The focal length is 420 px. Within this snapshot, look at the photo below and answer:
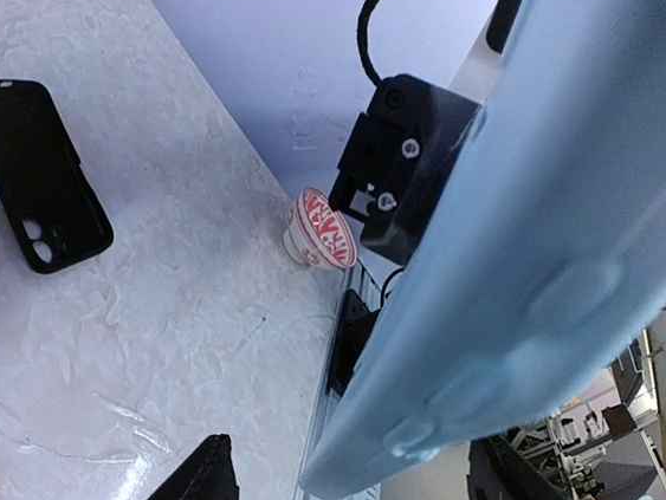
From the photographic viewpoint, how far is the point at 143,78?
410 millimetres

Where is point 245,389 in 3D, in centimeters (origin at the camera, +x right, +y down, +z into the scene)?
(-7.4, 11.8, 33.6)

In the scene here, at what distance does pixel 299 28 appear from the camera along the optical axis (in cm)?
56.7

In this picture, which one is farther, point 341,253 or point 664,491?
point 664,491

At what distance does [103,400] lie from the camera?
8.54 inches

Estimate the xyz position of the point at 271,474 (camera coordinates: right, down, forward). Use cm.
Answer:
(-5.1, 18.3, 30.6)

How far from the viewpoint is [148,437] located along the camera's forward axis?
23.1 cm

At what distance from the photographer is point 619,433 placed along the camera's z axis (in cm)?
270.5

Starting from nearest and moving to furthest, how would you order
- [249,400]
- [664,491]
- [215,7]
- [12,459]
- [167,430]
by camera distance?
[12,459] < [167,430] < [249,400] < [215,7] < [664,491]

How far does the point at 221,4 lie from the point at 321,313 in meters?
0.489

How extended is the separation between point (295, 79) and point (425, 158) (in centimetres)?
51.8

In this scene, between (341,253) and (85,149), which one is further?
(341,253)

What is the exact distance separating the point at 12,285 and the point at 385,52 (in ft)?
1.820

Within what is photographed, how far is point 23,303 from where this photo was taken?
197 mm

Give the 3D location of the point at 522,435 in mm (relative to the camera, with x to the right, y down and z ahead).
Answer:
(1793, 1781, 3443)

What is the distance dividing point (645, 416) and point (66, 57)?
4.201m

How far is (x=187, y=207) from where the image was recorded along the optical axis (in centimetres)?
38.5

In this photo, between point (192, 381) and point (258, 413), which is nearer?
point (192, 381)

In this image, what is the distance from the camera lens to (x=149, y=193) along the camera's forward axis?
0.344 meters

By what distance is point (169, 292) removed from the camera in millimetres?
314

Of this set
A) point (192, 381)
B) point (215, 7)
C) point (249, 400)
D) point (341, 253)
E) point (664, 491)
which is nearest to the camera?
point (192, 381)

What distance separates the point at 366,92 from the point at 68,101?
1.408 feet

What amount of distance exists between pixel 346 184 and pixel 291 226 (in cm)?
33.1
